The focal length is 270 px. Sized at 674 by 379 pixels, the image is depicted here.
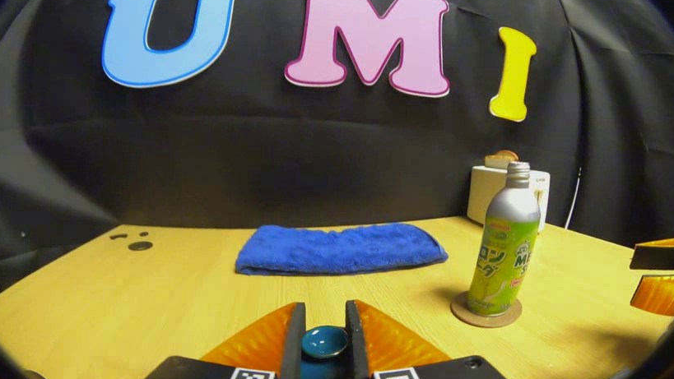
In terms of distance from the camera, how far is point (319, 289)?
351 millimetres

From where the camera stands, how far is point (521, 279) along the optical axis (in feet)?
0.77

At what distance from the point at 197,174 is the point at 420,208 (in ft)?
1.74

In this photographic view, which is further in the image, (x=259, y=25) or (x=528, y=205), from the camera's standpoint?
(x=259, y=25)

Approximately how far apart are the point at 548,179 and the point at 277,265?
636mm

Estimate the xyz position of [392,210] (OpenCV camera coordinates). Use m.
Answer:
(0.133, 0.057, 0.637)

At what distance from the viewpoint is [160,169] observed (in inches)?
18.65

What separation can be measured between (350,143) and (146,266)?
1.591 feet

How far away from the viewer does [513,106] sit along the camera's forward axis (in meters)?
0.60

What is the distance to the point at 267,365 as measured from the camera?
75mm

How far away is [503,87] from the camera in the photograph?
577mm

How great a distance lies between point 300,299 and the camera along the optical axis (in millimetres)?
322

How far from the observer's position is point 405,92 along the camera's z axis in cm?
53.3

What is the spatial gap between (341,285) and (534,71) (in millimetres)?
874

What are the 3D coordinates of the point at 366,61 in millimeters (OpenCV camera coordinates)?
(62, -300, 490)

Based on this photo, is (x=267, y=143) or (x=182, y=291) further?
(x=267, y=143)

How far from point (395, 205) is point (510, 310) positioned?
416 millimetres

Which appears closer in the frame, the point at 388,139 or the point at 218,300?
the point at 218,300

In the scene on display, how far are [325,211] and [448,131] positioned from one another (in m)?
0.36

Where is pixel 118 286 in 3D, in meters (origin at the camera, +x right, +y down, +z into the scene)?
(-0.323, 0.167, 0.267)

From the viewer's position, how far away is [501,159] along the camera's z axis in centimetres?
57.9

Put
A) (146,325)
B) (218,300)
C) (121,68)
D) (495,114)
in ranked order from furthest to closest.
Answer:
(495,114)
(121,68)
(218,300)
(146,325)

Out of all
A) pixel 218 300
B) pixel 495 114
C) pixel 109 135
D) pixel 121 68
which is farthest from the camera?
pixel 495 114
